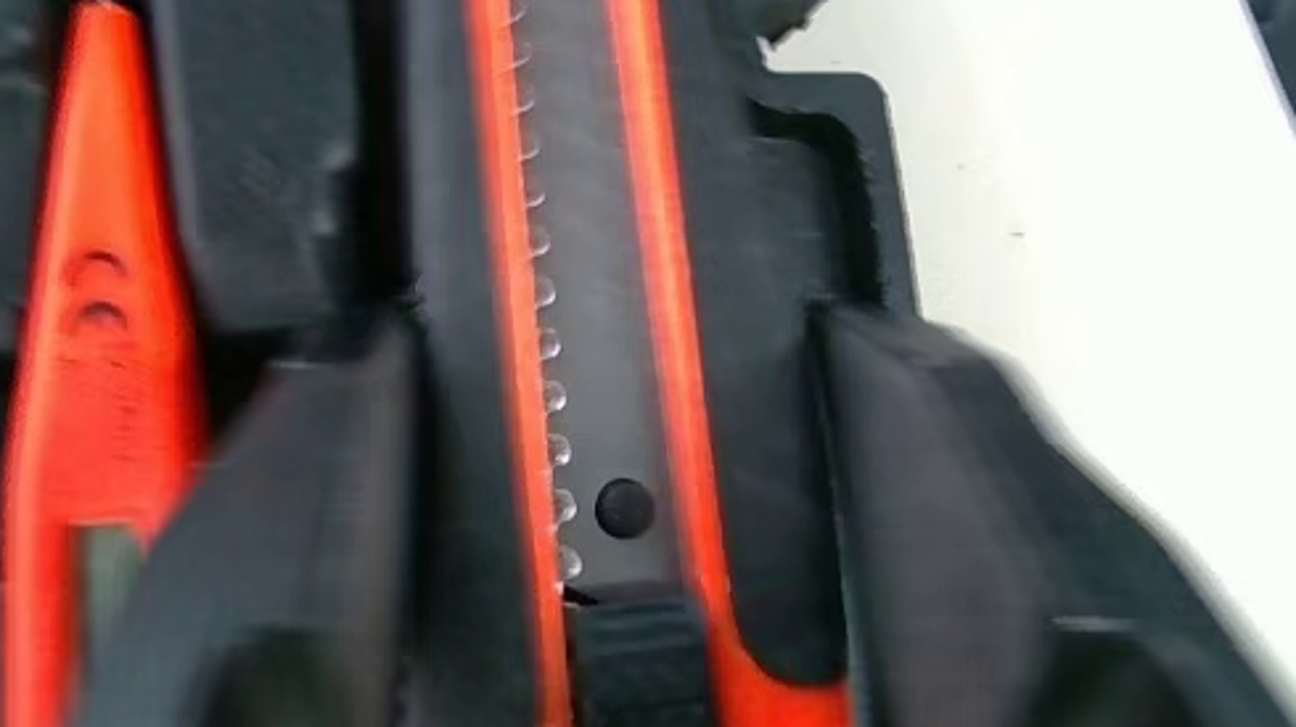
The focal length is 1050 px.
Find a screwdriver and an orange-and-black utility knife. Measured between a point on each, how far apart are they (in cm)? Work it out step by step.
Screwdriver: pixel (107, 419), depth ≈ 8.9 cm
Orange-and-black utility knife: pixel (625, 683), depth ≈ 8.8 cm
Difference in the image plane ≈ 5.0 cm
Depth difference = 8.9 - 8.8 = 0.1 cm
Total distance = sqrt(difference in the image plane^2 + depth difference^2) = sqrt(5.0^2 + 0.1^2) = 5.0 cm
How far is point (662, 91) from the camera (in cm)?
10.6
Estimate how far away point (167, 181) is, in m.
0.099
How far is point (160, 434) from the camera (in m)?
0.090
